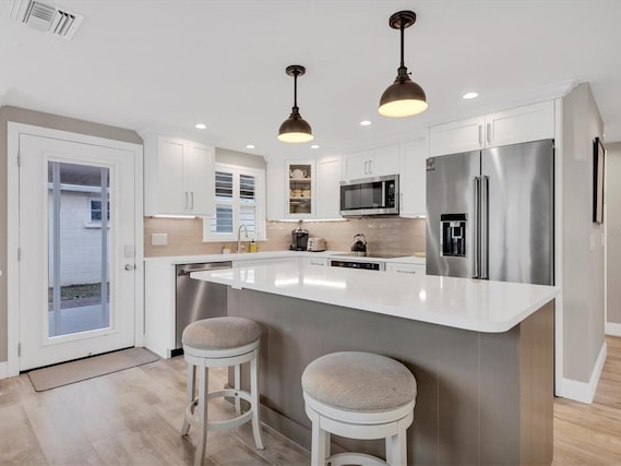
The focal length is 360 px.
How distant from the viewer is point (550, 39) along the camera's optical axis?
2124 millimetres

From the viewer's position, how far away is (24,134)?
10.3ft

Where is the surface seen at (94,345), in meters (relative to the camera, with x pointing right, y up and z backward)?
(-2.17, -1.13, -3.53)

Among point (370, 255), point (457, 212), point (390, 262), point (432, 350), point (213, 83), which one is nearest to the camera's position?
point (432, 350)

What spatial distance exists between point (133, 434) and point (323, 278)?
5.01 ft

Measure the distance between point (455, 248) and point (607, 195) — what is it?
2731 mm

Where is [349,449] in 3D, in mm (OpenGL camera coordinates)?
(201, -1111, -1849)

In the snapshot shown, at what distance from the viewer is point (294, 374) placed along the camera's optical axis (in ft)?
6.94

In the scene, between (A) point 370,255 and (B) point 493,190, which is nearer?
(B) point 493,190

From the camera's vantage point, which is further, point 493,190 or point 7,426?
point 493,190

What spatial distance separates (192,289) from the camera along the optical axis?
3684 millimetres

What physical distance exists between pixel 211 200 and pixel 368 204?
1895 mm

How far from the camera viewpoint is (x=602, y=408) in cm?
265

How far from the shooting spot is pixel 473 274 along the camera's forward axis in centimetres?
312

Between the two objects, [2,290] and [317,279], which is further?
[2,290]

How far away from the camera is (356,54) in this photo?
2246mm

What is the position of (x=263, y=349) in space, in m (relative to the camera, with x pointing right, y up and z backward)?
(-0.30, -0.75, -2.30)

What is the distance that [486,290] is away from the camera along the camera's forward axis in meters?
1.66

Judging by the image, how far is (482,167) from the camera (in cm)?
310

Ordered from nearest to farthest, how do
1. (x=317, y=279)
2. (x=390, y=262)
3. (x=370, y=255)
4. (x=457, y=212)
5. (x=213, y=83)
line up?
(x=317, y=279), (x=213, y=83), (x=457, y=212), (x=390, y=262), (x=370, y=255)

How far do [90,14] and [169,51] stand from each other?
1.52ft

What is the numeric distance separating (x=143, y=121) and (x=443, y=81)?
279cm

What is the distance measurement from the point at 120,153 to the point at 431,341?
357cm
